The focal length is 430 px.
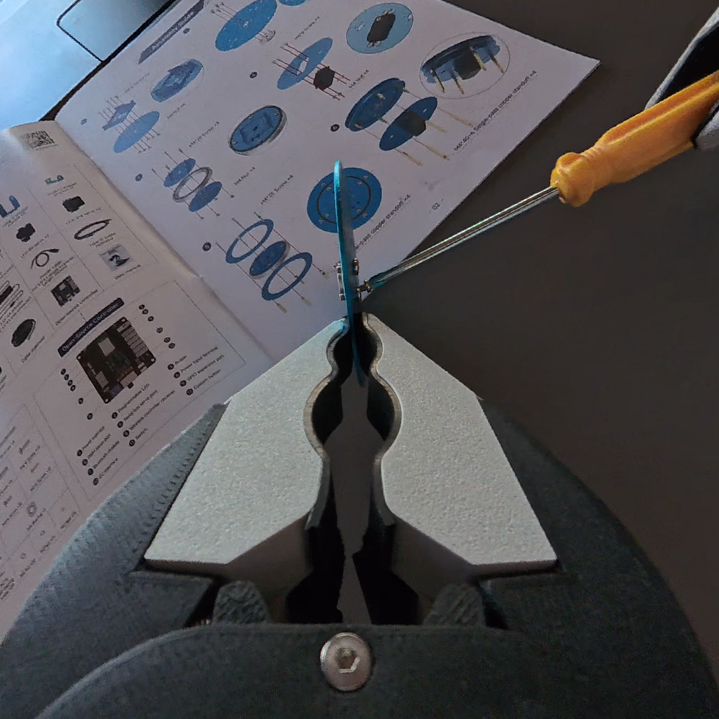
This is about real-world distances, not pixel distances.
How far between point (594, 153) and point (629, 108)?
0.090 m

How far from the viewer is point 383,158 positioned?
0.734ft

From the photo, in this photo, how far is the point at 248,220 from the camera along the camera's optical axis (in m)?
0.232

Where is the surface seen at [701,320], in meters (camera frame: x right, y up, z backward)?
(0.127, 0.014, -0.160)

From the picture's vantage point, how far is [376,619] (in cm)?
15.6

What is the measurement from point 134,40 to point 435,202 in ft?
0.929

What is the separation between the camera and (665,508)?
0.144 metres

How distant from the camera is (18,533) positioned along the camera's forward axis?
197mm

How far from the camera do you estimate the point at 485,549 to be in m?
0.066

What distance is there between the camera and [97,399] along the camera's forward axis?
202 millimetres

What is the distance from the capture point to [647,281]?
170mm

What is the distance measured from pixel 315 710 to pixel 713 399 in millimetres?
168

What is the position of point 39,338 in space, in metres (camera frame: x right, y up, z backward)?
(-0.165, 0.011, -0.223)

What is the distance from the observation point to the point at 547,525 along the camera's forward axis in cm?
6.9

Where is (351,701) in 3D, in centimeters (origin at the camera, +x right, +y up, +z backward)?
(-0.1, -3.7, -4.7)

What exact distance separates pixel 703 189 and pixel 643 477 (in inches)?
4.76
